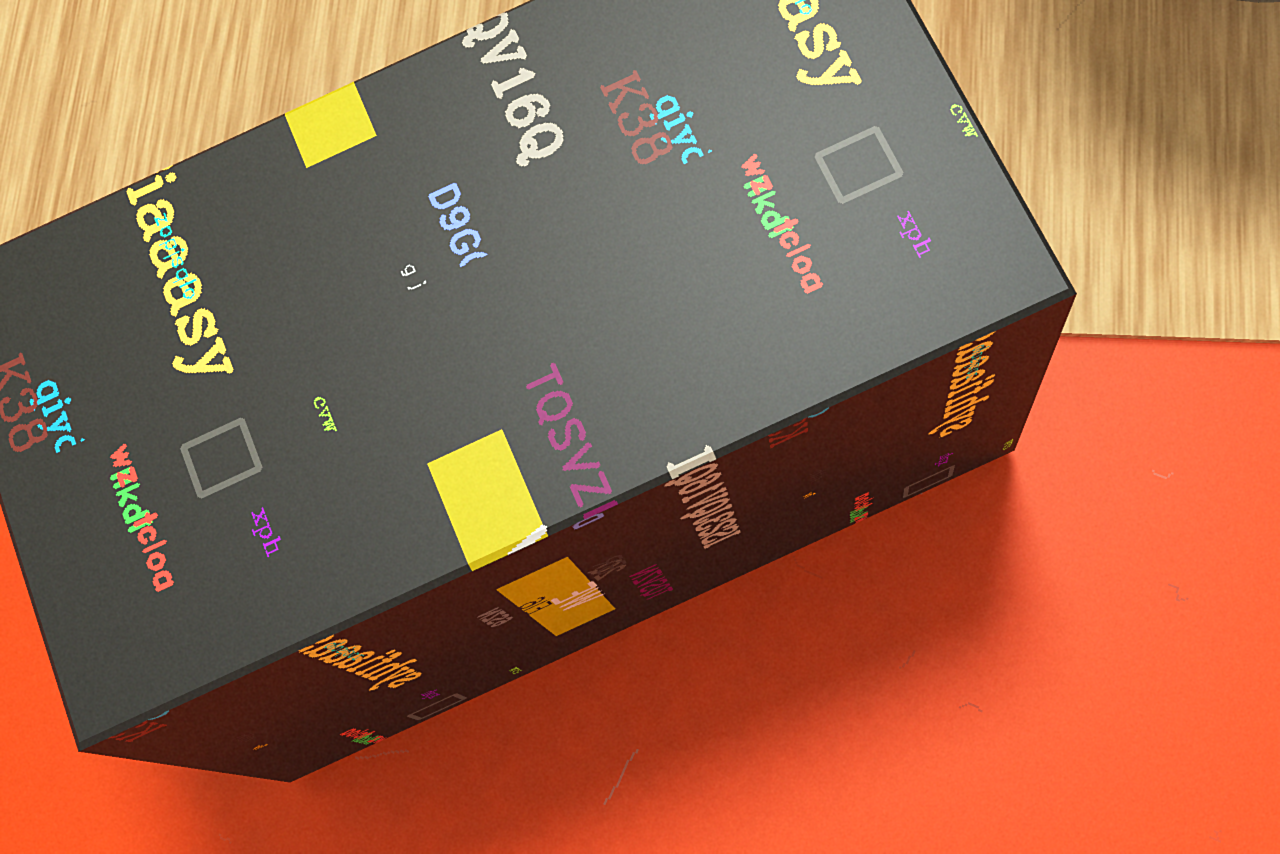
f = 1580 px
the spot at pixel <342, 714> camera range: 22.7 cm
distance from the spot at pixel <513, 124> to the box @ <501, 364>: 3.2 cm
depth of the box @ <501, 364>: 19.2 cm
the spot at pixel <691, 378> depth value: 18.8 cm
